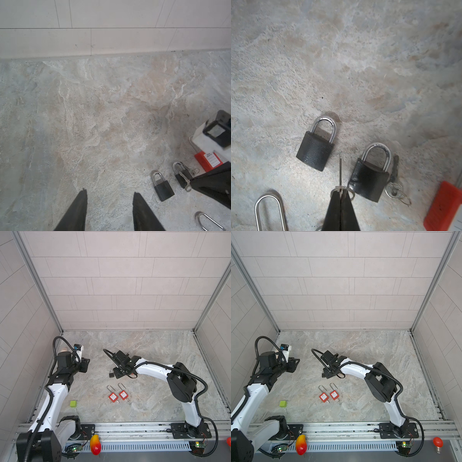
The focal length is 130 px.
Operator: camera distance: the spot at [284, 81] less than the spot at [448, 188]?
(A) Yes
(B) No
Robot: (B) No
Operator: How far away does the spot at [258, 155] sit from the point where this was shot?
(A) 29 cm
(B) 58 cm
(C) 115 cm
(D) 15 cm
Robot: (D) 15 cm
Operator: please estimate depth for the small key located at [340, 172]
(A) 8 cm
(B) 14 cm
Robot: (B) 14 cm
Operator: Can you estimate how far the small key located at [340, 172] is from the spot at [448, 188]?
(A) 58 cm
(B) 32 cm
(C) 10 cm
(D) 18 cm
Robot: (C) 10 cm
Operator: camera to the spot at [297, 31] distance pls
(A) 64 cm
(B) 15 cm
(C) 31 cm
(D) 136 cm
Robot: (B) 15 cm
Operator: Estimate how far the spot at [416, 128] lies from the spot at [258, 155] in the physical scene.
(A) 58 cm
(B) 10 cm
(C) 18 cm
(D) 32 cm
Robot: (C) 18 cm
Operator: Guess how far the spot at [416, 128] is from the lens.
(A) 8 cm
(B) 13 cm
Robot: (B) 13 cm
